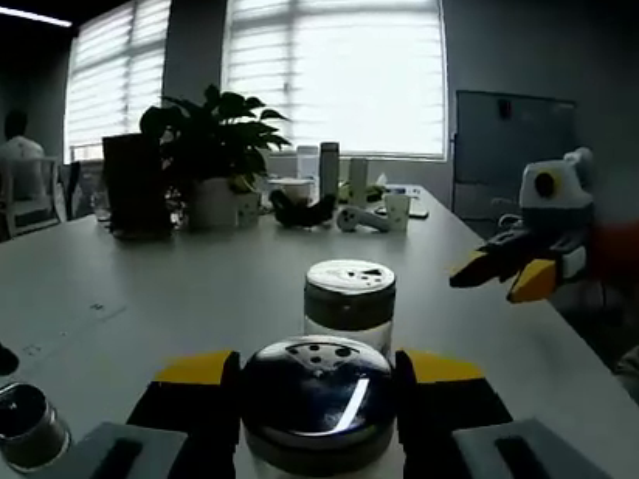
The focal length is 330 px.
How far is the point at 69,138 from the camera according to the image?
2.99 metres

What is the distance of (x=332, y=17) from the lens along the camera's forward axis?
2.07m

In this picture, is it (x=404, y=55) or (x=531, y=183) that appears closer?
(x=531, y=183)

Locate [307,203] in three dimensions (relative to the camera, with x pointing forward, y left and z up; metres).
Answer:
(1.063, 0.038, 0.117)

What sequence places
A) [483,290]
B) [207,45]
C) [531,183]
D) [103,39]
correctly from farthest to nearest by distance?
[103,39] → [207,45] → [483,290] → [531,183]

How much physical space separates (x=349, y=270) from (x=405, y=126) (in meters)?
2.25

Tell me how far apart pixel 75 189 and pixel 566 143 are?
302.2 cm

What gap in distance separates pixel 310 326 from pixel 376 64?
2.38m

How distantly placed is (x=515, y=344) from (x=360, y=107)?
2.21 meters

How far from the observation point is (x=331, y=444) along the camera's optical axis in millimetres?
79

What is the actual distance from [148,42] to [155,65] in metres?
0.32

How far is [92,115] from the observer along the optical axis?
2826 mm

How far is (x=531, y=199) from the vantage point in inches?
10.72

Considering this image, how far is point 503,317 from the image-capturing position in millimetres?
354

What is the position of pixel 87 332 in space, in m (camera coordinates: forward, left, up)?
(0.298, 0.268, -0.115)

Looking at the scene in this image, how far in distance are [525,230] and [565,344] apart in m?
0.14

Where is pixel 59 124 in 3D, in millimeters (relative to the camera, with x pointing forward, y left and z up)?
(2910, 3257, 1334)

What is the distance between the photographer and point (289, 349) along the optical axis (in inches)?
4.63

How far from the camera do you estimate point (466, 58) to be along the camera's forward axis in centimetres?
192.0

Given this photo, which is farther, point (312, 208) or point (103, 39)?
point (103, 39)

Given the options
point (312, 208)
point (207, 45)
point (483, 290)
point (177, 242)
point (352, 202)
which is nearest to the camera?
point (483, 290)

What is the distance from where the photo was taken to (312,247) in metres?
0.66

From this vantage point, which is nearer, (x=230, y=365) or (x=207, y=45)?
(x=230, y=365)
